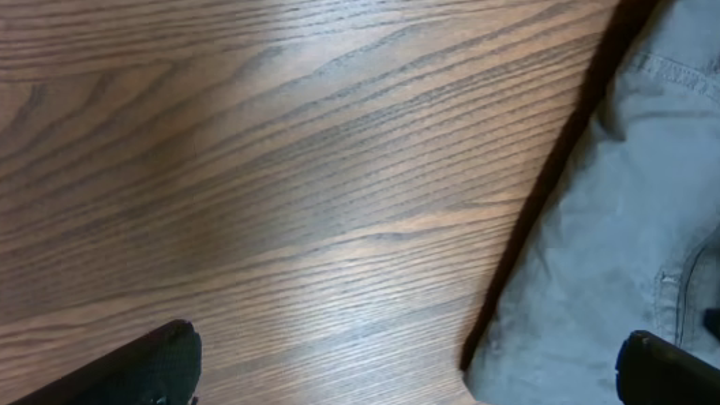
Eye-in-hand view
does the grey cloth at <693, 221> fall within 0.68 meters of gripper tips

yes

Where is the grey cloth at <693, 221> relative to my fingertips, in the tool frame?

0.214 meters right, then 0.097 meters down, then 0.220 meters forward

